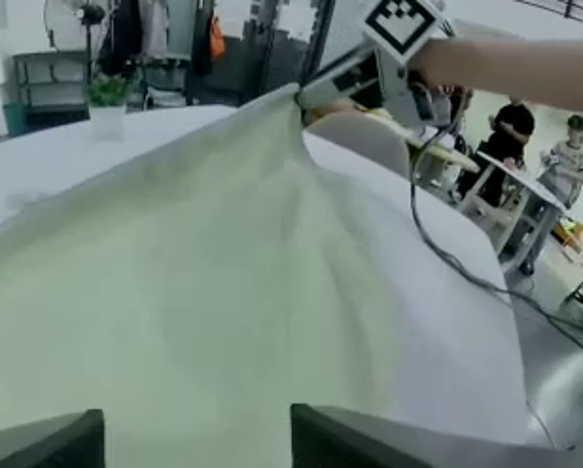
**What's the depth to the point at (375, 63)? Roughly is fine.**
Approximately 12 in.

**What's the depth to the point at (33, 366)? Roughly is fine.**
Approximately 4 in.

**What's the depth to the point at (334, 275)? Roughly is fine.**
Approximately 10 in.

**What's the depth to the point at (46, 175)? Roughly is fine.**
Approximately 9 in.

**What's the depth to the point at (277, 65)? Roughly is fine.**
Approximately 139 in.

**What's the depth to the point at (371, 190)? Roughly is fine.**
Approximately 17 in.

